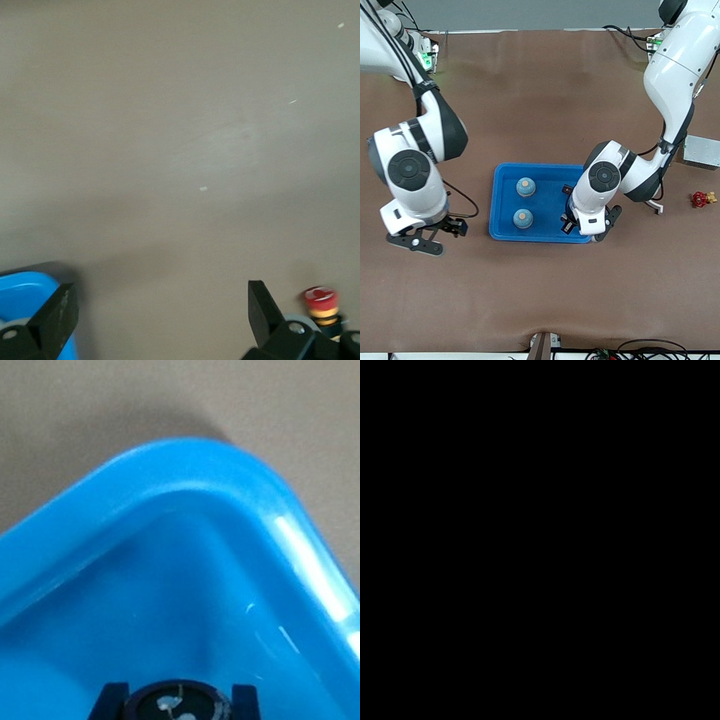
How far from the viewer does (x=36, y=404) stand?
16.2cm

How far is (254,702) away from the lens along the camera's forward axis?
5.83 inches

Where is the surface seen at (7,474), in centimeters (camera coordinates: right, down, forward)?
(-5.3, -2.0, 16.6)

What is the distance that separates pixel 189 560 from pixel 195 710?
52 mm

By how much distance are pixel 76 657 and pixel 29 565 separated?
0.170ft

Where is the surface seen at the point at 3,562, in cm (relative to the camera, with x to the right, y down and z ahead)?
(-4.5, 0.6, 13.8)

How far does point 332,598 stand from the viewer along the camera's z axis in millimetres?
148

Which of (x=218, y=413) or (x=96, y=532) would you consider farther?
(x=218, y=413)

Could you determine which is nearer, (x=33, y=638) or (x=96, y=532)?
(x=96, y=532)

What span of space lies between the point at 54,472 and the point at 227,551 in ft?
0.20

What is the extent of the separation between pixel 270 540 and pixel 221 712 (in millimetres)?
47

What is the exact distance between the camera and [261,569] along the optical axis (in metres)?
0.16

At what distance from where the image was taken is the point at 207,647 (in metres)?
0.18

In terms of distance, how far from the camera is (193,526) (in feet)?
0.56

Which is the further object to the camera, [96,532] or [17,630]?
[17,630]

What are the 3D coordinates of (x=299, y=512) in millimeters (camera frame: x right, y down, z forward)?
(32, -8, 141)

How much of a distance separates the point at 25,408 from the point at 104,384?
0.03 metres

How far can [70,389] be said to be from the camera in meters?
0.16

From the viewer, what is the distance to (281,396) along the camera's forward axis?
166 mm

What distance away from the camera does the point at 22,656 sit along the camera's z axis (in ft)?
0.58

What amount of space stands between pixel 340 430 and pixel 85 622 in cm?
10.5
